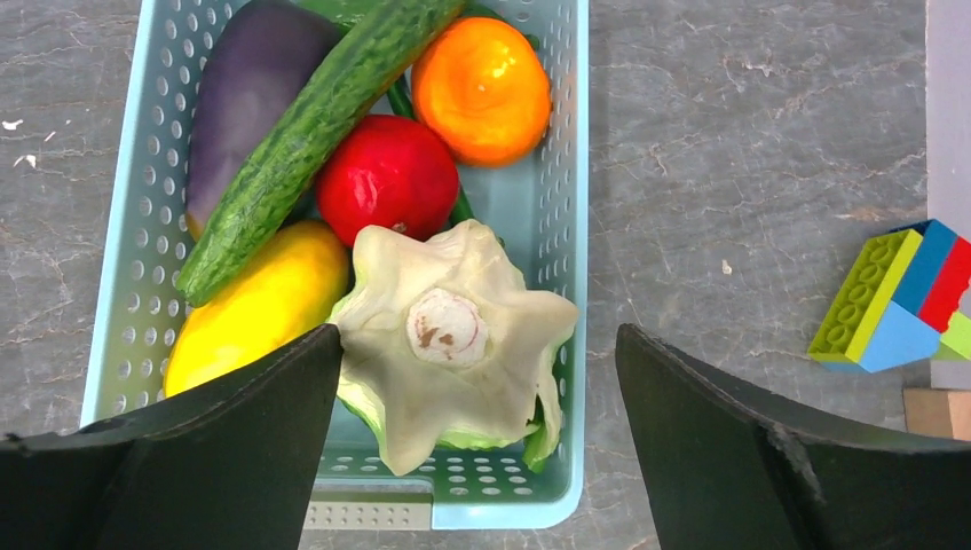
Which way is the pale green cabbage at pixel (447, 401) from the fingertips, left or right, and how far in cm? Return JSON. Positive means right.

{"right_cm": -0.9}

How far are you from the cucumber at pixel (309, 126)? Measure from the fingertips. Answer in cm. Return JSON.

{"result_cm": 13.4}

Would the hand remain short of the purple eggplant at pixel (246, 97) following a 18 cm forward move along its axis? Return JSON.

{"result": false}

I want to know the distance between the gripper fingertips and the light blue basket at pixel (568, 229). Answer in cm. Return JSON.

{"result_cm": 11.3}

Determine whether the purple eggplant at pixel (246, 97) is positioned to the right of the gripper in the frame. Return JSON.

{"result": false}

